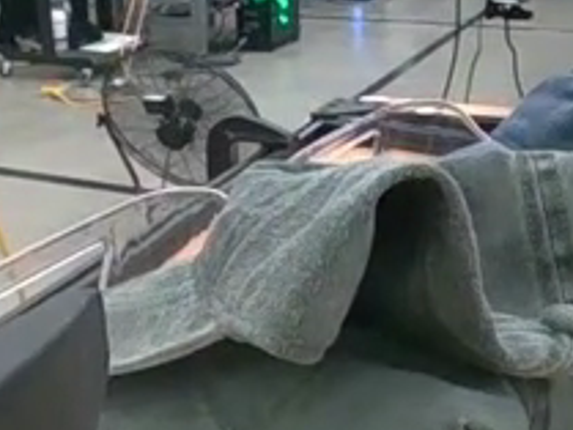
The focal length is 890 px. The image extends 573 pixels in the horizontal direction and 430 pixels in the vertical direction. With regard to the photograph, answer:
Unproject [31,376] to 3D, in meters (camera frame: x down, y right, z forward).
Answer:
(0.016, -0.025, 0.088)

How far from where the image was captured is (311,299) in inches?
7.50

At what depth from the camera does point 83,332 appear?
0.102 meters

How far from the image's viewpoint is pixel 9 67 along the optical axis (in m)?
4.869

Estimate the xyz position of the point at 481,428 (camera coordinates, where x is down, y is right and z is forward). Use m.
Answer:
(0.049, 0.045, 0.208)

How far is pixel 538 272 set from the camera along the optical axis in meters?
0.250

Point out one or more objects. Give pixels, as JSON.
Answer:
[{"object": "grey-green hat", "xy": [385, 302]}]

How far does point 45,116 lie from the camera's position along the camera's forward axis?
400.2cm

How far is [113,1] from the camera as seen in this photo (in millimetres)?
4732

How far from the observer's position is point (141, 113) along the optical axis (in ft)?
9.073

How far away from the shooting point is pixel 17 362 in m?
0.087
